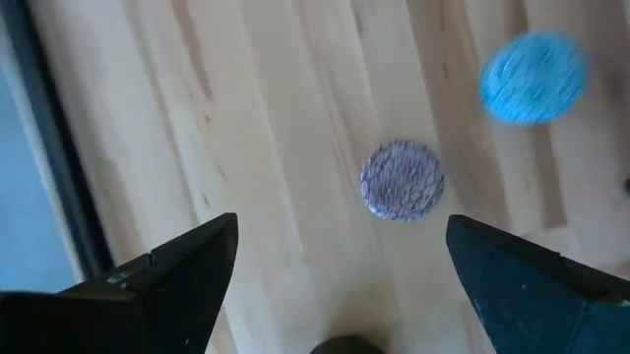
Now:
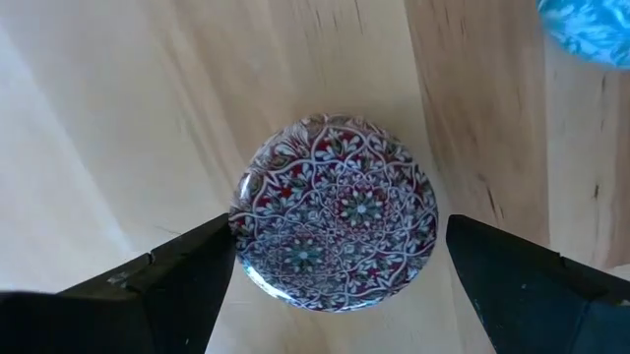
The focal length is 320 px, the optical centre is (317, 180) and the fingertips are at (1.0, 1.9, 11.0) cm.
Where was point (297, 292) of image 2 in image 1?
[385, 208]
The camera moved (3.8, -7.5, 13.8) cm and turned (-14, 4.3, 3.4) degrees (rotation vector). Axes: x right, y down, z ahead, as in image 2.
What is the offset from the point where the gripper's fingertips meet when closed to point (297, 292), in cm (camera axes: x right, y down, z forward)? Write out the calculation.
Match in image 1: (385, 208)
Lens distortion: small
Without the rotation = (385, 208) rotated by (14, -4.3, -3.4) degrees = (360, 126)
Shift in y = 126 - 292 = -166 px
Pixels from centre = 126 - 180 = -54 px
Depth = (focal length × move down - pixels from centre × move ahead) / shift = (320 × (-7.5) - (-54) × 13.8) / (-166) = (-2400 - (-745.2)) / (-166) = -1654.8 / (-166) = 10.0 cm
Right of the camera = (x - centre x) × depth / focal length = (297 - 317) × 10.0 / 320 = -0.6 cm
Down from the camera = (y - centre y) × depth / focal length = (292 - 180) × 10.0 / 320 = 3.5 cm
Offset = (right, down, depth) - fingertips = (-0.6, 3.5, 10.0) - (1.0, 1.9, 11.0) = (-1.6, 1.6, -1.0) cm
Between the fingers? maybe
